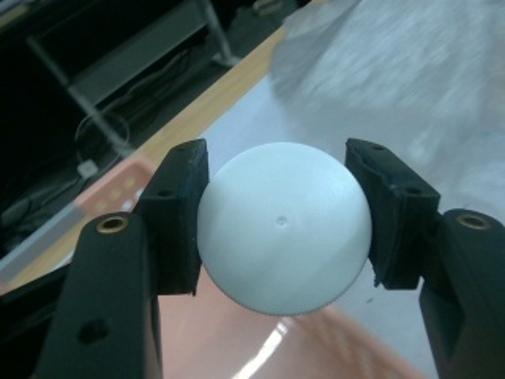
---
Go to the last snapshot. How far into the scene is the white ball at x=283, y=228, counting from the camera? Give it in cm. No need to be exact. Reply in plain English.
7 cm or so.

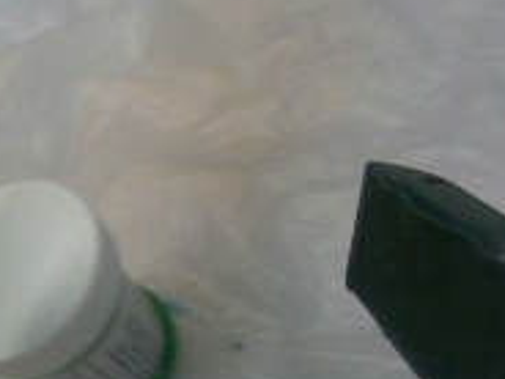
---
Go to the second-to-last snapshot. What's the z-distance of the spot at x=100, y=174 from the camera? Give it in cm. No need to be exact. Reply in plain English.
The spot at x=100, y=174 sits about 159 cm away.

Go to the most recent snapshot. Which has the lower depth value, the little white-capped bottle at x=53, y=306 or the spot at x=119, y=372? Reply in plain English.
That's the little white-capped bottle at x=53, y=306.

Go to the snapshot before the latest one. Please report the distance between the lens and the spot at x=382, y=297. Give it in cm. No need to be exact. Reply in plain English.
It's 24 cm away.

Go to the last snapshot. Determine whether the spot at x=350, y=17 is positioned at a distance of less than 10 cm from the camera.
no

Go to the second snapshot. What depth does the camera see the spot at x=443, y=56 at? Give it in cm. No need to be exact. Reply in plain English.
It's roughly 19 cm from the lens.

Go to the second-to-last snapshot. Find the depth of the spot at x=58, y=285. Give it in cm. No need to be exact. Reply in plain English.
I'd say 6 cm.

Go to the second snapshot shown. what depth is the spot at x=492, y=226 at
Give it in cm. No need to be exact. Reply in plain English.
9 cm, roughly.

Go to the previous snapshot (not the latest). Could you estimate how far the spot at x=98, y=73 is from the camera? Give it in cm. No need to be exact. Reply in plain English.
The depth is 151 cm.

